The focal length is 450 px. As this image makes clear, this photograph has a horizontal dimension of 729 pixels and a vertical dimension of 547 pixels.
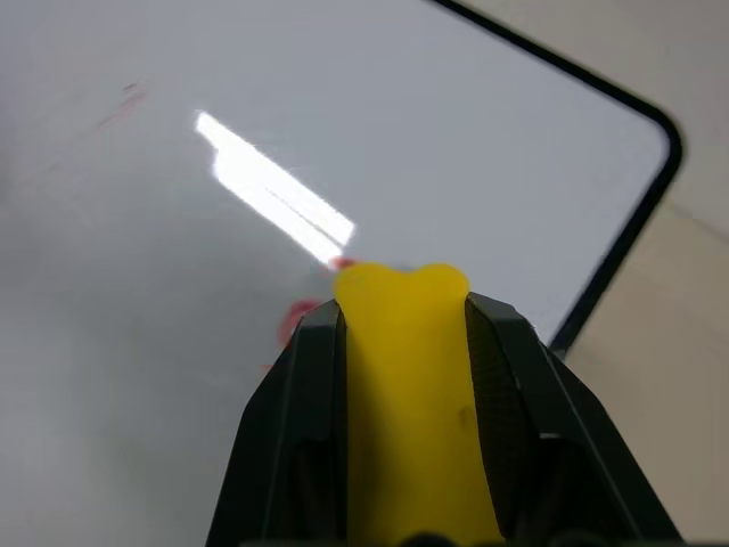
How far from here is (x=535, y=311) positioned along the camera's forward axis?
11.9 cm

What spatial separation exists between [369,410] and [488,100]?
3.91 inches

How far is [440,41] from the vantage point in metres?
0.141

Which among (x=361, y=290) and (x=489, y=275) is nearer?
(x=361, y=290)

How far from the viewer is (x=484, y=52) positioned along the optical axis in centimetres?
13.9

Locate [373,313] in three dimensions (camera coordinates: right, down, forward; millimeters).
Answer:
(3, 9, 95)

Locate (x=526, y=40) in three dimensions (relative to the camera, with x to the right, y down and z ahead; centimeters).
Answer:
(5.3, -7.3, 14.0)

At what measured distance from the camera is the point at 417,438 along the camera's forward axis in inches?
3.42

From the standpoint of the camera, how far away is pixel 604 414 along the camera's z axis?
0.212ft

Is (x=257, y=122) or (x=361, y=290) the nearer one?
(x=361, y=290)

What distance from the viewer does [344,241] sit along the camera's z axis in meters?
0.130

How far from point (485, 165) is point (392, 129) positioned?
3.0 cm

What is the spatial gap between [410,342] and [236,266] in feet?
0.199

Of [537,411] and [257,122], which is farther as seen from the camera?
[257,122]

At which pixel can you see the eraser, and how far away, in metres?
(408, 377), 0.091 metres

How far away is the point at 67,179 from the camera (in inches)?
5.43

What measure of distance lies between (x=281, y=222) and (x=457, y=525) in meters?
0.089

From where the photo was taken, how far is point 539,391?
66 mm
